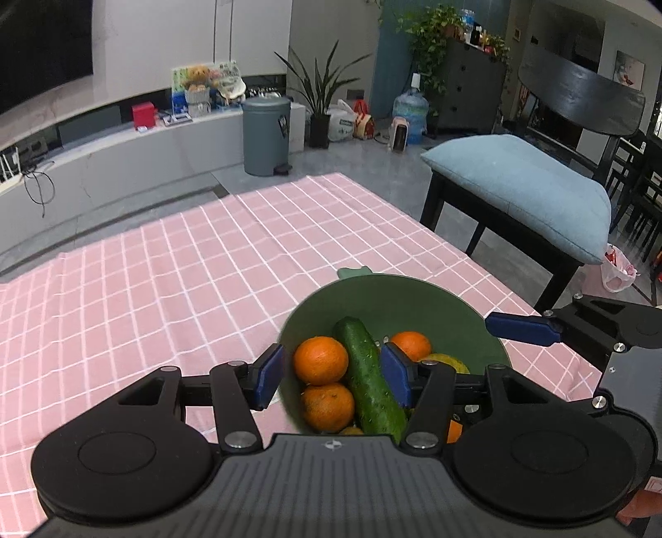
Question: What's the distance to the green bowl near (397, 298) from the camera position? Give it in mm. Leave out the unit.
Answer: 301

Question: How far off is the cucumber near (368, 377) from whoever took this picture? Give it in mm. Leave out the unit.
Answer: 246

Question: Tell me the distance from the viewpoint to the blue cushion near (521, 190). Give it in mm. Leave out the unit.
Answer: 488

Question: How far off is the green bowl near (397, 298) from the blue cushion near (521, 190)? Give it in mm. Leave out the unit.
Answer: 394

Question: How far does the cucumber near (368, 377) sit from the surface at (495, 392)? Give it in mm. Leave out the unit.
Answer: 179

